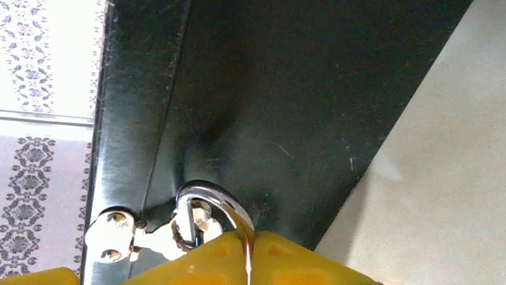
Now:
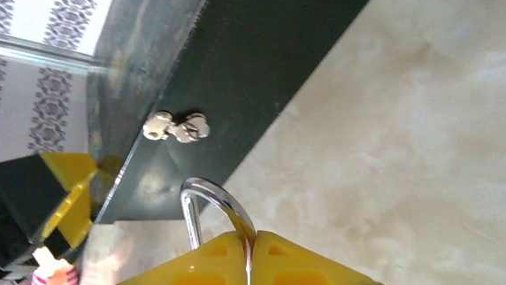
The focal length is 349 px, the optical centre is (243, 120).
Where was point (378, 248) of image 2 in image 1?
out of view
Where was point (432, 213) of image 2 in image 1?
out of view
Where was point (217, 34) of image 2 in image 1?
[179, 21]
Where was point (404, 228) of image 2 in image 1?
out of view
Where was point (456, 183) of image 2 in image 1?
out of view
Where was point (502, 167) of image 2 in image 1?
out of view
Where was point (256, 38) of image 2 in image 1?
[282, 21]
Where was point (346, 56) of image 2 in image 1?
[501, 32]
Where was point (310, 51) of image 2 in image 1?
[410, 40]
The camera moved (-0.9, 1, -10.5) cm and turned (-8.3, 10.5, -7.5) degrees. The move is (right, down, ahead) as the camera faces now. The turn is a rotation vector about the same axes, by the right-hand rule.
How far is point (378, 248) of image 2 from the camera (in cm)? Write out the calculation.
In image 1: out of view, so can't triangulate
Estimated depth ≈ 16.2 cm
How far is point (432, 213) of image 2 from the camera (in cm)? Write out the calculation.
In image 1: out of view, so can't triangulate
Estimated depth ≈ 14.4 cm
